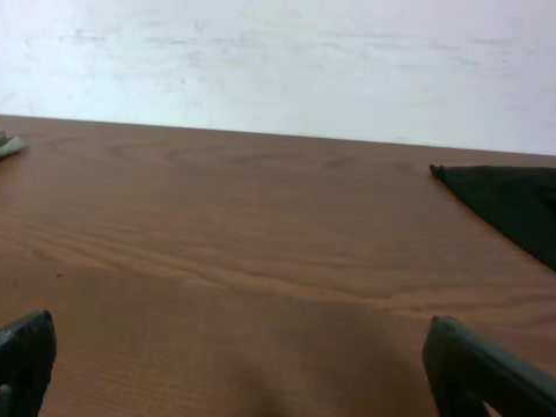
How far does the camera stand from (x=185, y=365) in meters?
0.269

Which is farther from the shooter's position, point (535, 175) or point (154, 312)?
point (535, 175)

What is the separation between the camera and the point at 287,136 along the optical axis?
0.617m

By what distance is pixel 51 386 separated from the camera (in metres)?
0.247

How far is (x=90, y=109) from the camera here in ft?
2.099

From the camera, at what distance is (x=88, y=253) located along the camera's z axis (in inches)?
14.24

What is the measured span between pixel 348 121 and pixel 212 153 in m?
0.216

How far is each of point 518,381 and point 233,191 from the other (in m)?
0.416

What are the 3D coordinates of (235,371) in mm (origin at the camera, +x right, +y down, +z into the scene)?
(-31, 117, 268)

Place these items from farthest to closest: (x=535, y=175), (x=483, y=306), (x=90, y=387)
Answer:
(x=535, y=175)
(x=483, y=306)
(x=90, y=387)

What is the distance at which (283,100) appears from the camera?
1.931ft

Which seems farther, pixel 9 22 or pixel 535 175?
pixel 9 22

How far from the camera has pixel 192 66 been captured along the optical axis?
57.7 centimetres

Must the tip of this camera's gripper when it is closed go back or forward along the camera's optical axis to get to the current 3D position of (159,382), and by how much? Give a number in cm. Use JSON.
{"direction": "forward", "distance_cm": 16.2}

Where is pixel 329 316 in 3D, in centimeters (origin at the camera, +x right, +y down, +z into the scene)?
(4.2, 8.9, 31.5)

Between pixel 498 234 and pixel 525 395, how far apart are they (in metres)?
0.401

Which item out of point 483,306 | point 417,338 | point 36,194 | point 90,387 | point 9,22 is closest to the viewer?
point 90,387

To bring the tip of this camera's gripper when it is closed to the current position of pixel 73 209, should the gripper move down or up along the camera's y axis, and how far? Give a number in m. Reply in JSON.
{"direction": "up", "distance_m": 0.034}

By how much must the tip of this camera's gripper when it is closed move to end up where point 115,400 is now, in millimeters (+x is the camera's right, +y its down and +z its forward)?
(-100, 95, 149)

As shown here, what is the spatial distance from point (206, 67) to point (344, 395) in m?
0.494

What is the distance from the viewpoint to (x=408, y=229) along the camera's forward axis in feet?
1.377

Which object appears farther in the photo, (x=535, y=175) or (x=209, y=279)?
(x=535, y=175)

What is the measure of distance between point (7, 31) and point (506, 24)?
749 mm

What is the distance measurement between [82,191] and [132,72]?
0.803 feet

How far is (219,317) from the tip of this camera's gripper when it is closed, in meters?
0.223

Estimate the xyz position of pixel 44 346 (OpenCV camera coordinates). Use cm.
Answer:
(-5.7, 3.4, 8.6)

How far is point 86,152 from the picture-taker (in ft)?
1.792
